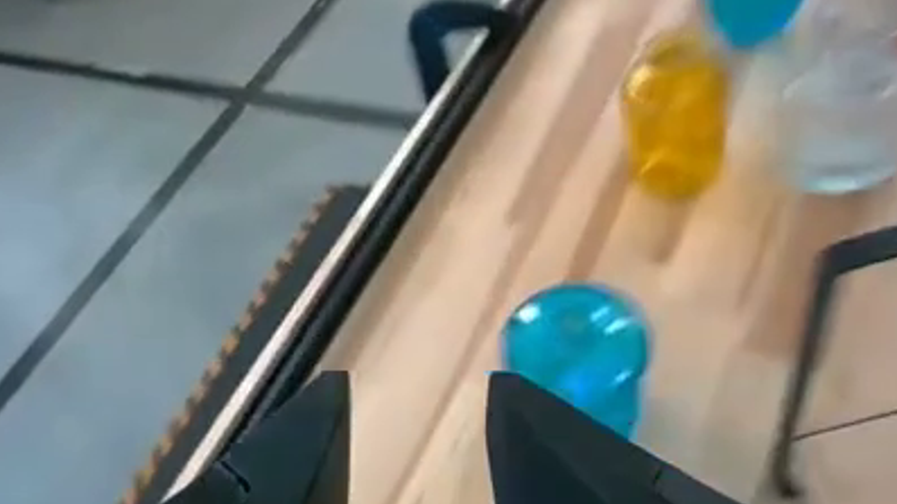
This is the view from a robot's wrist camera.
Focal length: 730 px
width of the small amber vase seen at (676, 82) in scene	6.0 centimeters
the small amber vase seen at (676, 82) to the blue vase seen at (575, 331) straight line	18.6 centimeters
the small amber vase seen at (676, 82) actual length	10.5 centimeters
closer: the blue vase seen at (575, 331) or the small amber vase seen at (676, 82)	The blue vase
